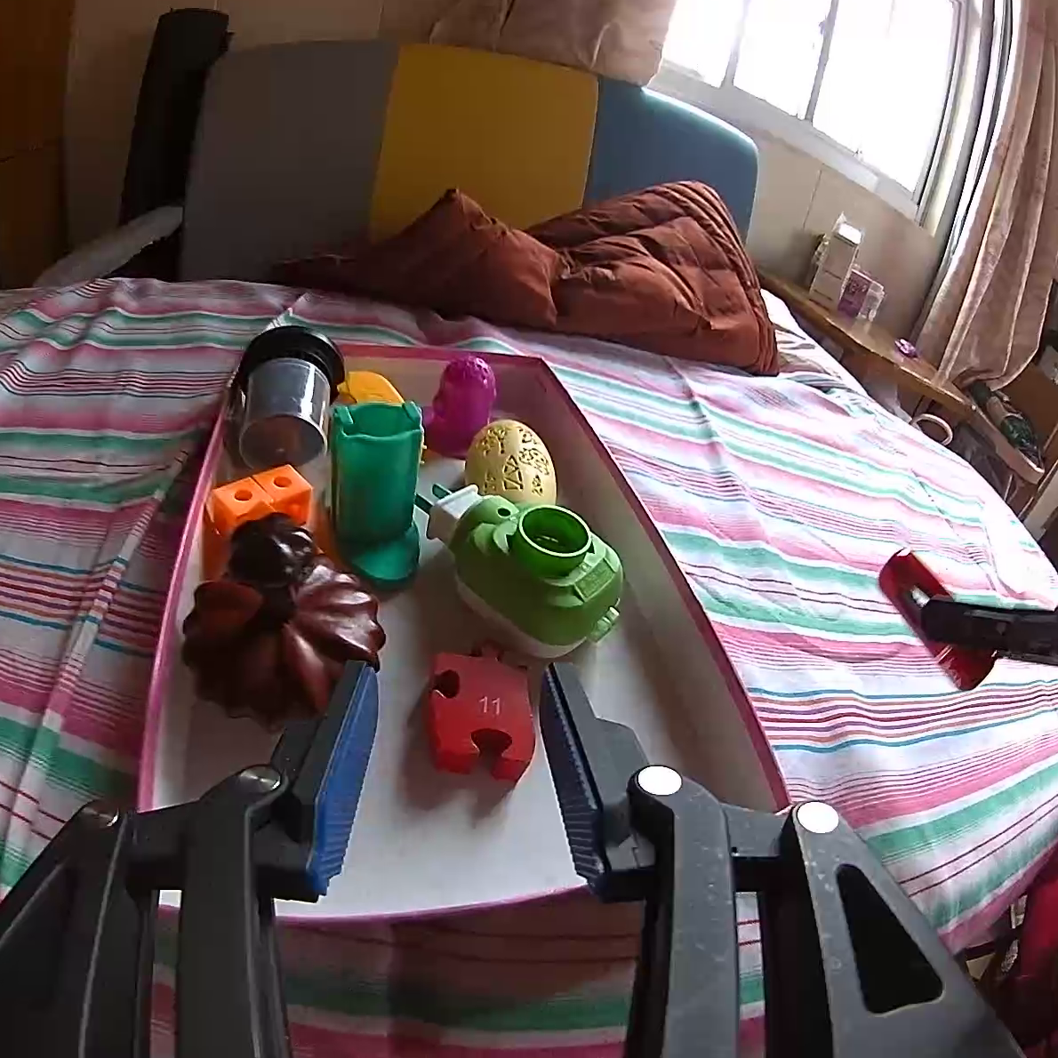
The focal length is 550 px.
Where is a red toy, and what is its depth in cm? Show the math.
Pixel: (476, 709)
Endpoints: (481, 654), (481, 756)
Size in the image = 756 − 654 = 102 px
Physical size ≈ 3.4 cm
Depth = focal length × physical size / size in the image = 550 × 3.4 / 102 = 18.3 cm
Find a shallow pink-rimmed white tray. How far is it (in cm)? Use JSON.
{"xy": [436, 841], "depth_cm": 14.6}
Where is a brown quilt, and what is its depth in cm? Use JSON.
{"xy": [654, 271], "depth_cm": 49.0}
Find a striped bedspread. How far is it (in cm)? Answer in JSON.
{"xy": [52, 452], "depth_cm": 25.5}
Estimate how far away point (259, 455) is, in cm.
24.4
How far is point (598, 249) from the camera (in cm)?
56.2
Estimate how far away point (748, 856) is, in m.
0.06
